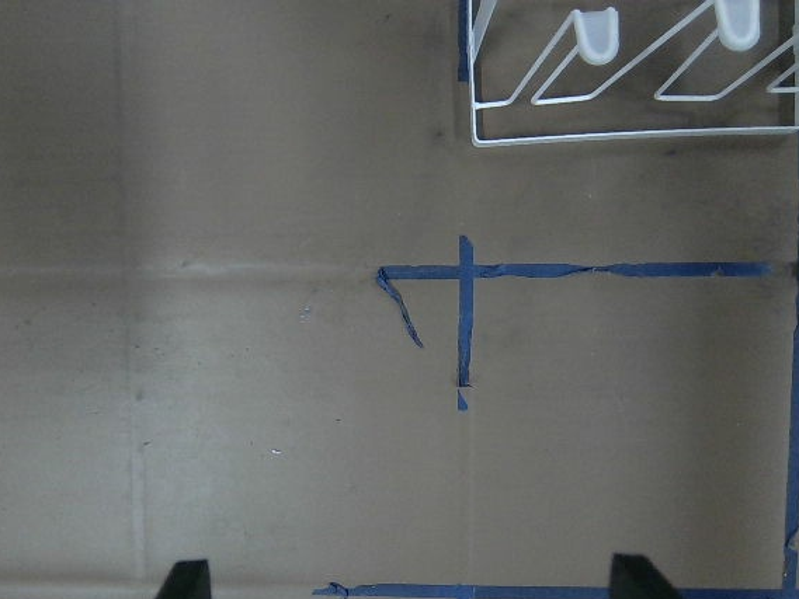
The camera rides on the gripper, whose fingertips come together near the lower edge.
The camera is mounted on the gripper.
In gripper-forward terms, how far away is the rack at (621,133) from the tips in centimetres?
It's 32.0 cm.
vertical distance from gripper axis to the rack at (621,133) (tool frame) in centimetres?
About 16.6 cm up.
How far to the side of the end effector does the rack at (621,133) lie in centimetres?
Around 17.2 cm to the right.
